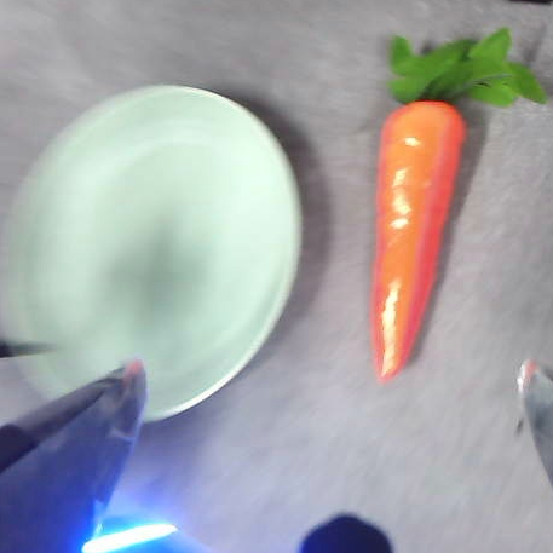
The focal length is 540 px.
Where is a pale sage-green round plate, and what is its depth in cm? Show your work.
Location: (154, 235)
Endpoints: (126, 358), (190, 88)
Span in the image = √((190 - 126)² + (358 - 88)²) = 277 px
Real span ≈ 16.9 cm
Depth = focal length · real span / span in the image = 540 · 16.9 / 277 = 32.9 cm
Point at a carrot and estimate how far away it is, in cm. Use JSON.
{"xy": [422, 133], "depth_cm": 26.6}
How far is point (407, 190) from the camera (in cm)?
27.0
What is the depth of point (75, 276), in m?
0.360
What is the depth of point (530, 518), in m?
0.258
